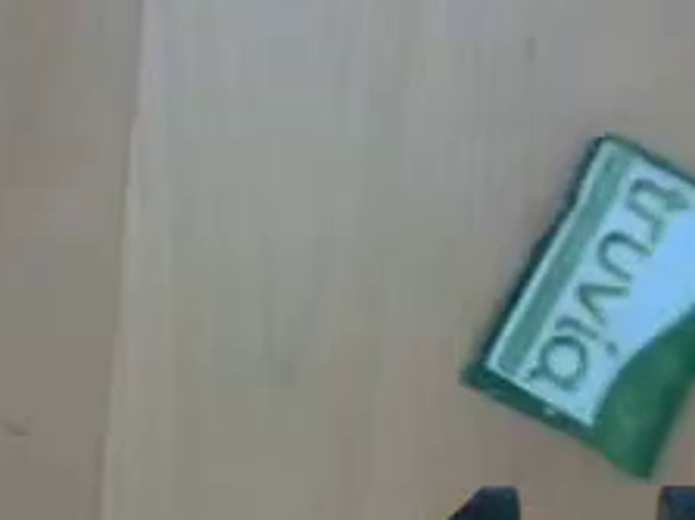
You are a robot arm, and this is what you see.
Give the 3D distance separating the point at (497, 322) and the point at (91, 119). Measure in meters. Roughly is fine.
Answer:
Estimated: 0.08 meters.
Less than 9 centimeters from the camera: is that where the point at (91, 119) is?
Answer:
No
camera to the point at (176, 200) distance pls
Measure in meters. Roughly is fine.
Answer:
0.18 meters, roughly.
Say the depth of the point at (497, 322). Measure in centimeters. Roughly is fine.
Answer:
Approximately 17 centimeters.
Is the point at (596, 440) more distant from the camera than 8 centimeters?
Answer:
Yes
